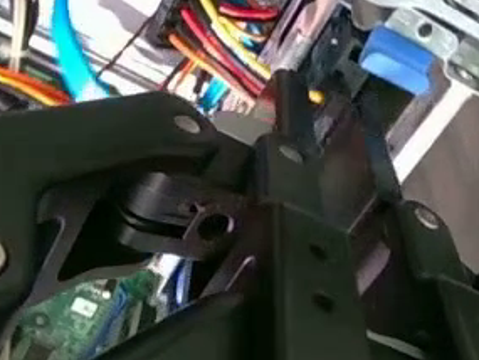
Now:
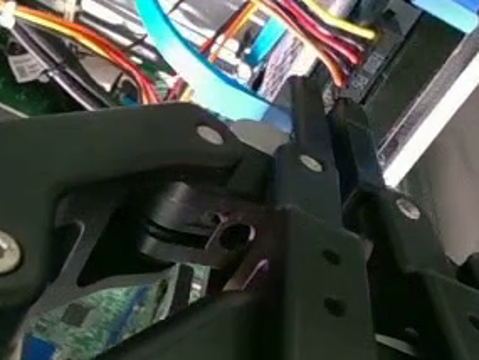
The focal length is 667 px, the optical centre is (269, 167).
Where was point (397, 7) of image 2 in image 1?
[345, 68]
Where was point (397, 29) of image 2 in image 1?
[345, 91]
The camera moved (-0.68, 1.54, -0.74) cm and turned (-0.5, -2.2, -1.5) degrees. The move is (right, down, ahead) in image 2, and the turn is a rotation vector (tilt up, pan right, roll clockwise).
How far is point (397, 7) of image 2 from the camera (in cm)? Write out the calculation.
In image 1: (345, 68)
Lens distortion: small
Corrected for the turn = (345, 68) rotated by (0.5, 2.2, 1.5) degrees = (374, 64)
Shift in y = 64 - 7 = 57 px
Pixels from centre = 64 - 167 = -103 px
Depth = (focal length × move down - pixels from centre × move ahead) / shift = (667 × 1.54 - (-103) × (-0.74)) / 57 = (1027.18 - 76.22) / 57 = 950.96 / 57 = 16.7 cm
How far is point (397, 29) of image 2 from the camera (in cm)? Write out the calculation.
In image 1: (345, 91)
Lens distortion: small
Corrected for the turn = (345, 91) rotated by (0.5, 2.2, 1.5) degrees = (373, 87)
Shift in y = 87 - 29 = 58 px
Pixels from centre = 87 - 167 = -80 px
Depth = (focal length × move down - pixels from centre × move ahead) / shift = (667 × 1.54 - (-80) × (-0.74)) / 58 = (1027.18 - 59.2) / 58 = 967.98 / 58 = 16.7 cm
